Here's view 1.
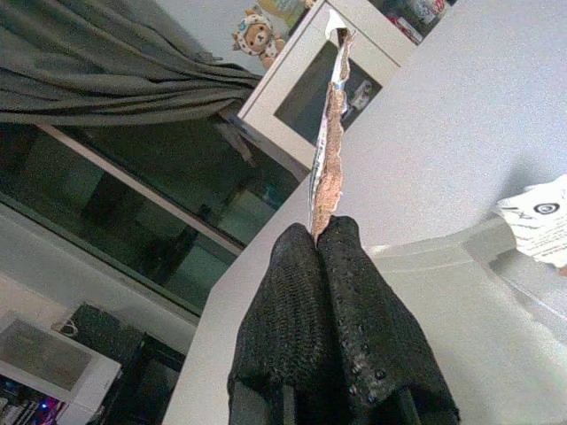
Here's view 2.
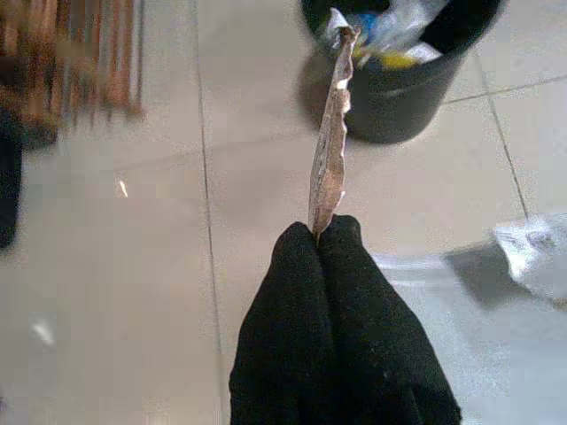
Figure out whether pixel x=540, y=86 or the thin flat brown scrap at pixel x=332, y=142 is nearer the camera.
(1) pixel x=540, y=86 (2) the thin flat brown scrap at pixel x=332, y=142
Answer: (2)
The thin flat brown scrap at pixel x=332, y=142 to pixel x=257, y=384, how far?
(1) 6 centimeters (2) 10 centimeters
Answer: (1)
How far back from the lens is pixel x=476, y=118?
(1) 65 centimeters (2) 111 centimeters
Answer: (1)
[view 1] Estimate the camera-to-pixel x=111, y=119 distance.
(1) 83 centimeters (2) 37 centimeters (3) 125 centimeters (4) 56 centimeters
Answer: (3)
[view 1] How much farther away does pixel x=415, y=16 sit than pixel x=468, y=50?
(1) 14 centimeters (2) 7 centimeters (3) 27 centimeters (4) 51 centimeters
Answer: (4)
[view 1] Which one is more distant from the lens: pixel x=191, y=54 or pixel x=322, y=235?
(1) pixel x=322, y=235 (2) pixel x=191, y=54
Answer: (2)
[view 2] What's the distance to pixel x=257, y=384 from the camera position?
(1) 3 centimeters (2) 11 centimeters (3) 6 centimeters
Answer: (3)
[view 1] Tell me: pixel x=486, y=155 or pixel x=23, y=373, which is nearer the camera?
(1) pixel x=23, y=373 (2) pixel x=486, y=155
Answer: (2)
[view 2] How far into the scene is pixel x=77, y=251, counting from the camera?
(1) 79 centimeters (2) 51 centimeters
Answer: (1)
